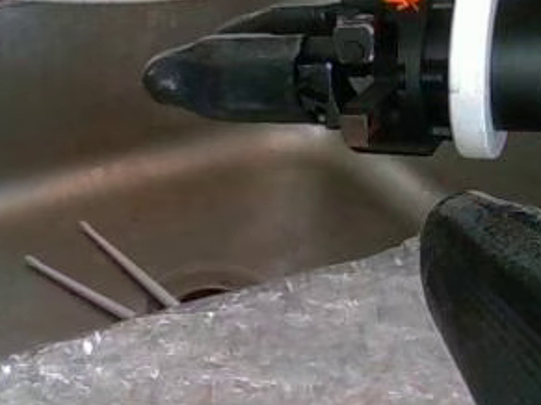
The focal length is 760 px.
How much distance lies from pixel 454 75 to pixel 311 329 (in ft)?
0.30

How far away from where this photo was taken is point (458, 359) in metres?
0.10

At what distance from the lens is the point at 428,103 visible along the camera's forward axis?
24.4cm

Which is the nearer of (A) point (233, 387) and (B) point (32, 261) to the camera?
(A) point (233, 387)

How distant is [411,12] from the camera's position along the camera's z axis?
240 millimetres

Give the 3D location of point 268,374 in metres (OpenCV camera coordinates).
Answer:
(-0.001, 0.042, 0.183)

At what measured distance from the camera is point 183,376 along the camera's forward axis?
0.582 feet

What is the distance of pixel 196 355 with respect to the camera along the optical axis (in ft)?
0.60

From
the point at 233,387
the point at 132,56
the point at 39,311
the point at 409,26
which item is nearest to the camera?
the point at 233,387

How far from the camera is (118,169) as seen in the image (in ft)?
1.71

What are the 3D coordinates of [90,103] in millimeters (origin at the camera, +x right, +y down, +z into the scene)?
(-119, -66, 485)

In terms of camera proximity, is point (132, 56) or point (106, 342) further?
point (132, 56)

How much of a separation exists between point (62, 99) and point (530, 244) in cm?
42.1

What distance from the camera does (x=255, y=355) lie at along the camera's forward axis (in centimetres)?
18.6

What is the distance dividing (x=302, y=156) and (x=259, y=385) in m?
0.42

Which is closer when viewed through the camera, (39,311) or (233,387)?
(233,387)

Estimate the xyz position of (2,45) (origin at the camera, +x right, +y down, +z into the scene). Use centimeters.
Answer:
(-16.0, -9.5, 43.2)

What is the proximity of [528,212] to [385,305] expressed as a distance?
110 mm

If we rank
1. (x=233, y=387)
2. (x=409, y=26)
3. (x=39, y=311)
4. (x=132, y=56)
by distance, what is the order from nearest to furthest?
1. (x=233, y=387)
2. (x=409, y=26)
3. (x=39, y=311)
4. (x=132, y=56)

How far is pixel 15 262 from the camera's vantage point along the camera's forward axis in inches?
17.77

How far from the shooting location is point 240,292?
0.20 metres

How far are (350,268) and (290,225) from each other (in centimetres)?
32.0

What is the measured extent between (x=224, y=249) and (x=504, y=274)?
417mm
